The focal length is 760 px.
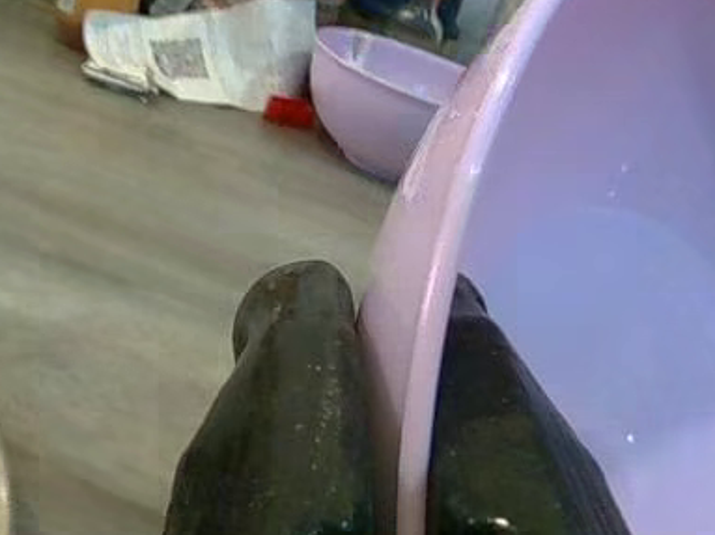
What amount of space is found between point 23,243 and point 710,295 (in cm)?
22.8

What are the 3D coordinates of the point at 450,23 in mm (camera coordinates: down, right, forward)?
(-177, 67, 552)

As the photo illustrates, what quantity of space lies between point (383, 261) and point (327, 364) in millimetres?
18

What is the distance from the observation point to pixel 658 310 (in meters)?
0.134

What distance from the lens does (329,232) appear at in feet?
1.207

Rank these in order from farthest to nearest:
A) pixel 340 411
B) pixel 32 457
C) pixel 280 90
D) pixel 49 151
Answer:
pixel 280 90 > pixel 49 151 > pixel 32 457 > pixel 340 411

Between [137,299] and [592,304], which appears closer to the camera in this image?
[592,304]

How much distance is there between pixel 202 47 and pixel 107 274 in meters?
0.260

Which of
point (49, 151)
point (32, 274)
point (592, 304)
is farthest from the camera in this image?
point (49, 151)

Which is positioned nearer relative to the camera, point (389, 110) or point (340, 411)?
point (340, 411)

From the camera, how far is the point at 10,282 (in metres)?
0.247

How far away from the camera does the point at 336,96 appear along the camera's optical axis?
433mm

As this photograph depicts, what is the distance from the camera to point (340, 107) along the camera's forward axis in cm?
43.3

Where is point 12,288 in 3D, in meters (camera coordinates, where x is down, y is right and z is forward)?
(0.007, -0.117, 0.245)

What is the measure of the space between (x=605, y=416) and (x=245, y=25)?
417 millimetres

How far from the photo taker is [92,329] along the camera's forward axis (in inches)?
9.56

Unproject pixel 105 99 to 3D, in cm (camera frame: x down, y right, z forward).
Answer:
(-9.7, -14.4, 41.9)

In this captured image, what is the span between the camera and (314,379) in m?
0.066

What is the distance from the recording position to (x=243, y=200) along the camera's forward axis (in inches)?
14.48

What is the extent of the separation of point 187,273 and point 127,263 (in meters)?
0.024

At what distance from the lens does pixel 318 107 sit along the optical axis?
45.2cm

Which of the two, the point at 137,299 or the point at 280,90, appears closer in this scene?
the point at 137,299

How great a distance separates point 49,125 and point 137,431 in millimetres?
216
